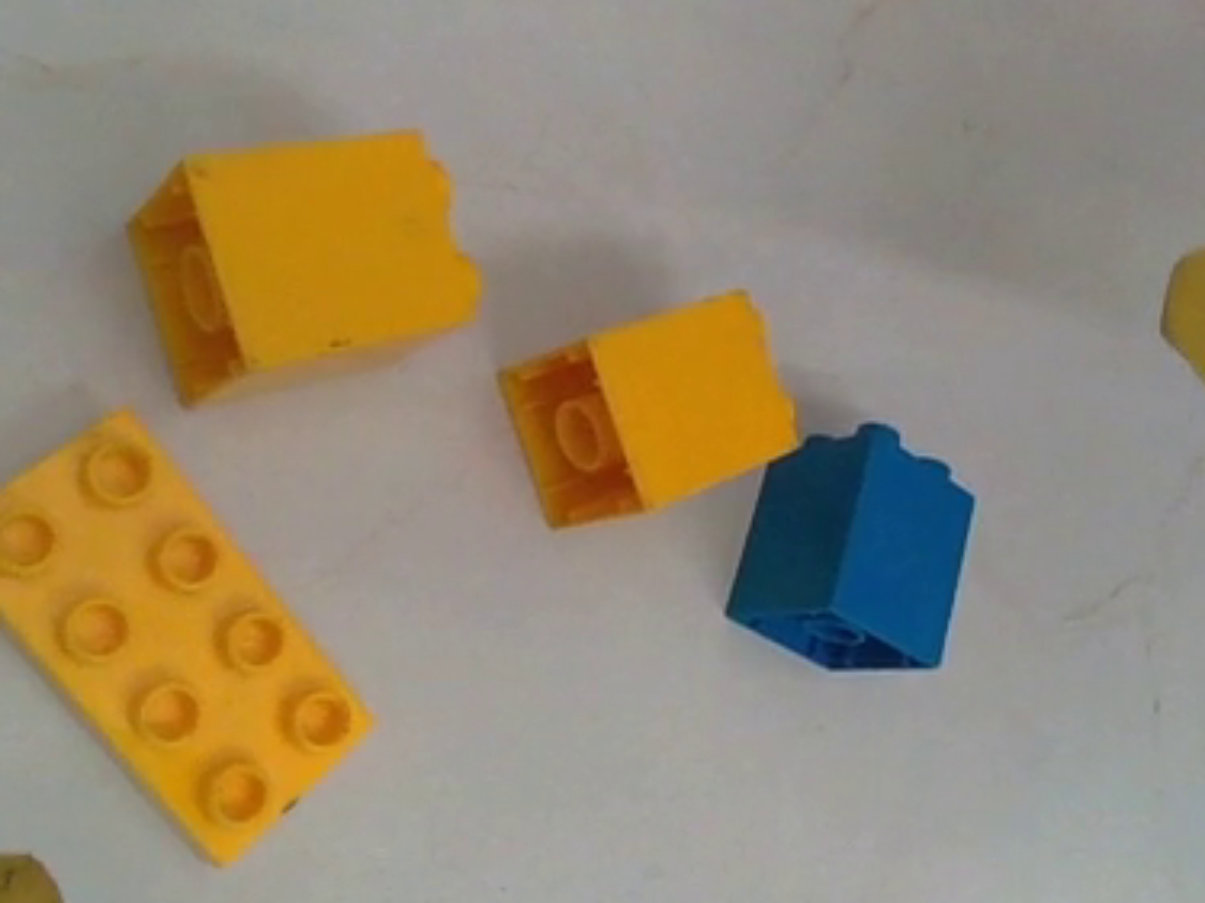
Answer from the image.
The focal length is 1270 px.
In photo terms, if a rope tied to the blue brick seen at (853, 547) is pulled leftwards, does the blue brick seen at (853, 547) move toward the centre or away from the centre?
=> Toward the centre.
Suppose you stand behind the camera facing the same way. Which shoulder, right or left, is the blue brick seen at (853, 547) closer to?
=> Right.
